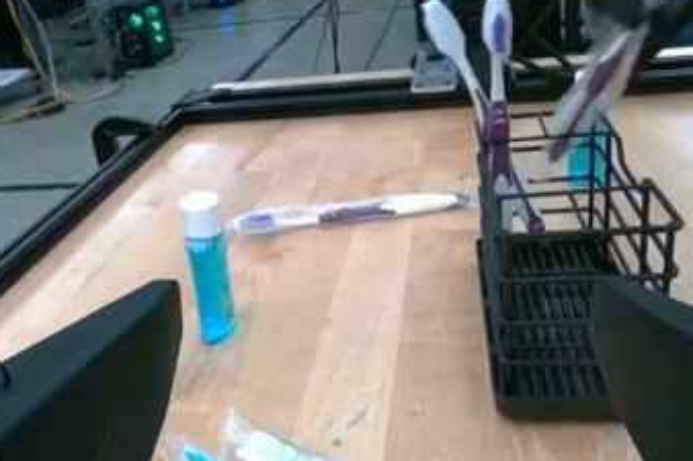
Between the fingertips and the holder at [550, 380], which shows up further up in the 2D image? The fingertips.
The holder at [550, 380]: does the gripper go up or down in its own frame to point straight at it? Down.
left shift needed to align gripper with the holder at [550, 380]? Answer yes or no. No.
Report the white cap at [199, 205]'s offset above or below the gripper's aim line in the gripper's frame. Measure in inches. 3.4 in down.
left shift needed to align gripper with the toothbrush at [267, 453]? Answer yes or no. Yes.
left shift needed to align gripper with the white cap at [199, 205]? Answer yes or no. Yes.
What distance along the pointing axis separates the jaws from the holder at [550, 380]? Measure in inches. About 7.1 in.
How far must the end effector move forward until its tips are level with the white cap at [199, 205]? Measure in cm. About 26.0 cm.
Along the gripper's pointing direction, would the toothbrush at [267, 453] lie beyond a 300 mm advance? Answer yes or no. No.
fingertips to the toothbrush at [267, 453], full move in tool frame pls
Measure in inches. 1.4 in left, 6.8 in down, 6.1 in forward.
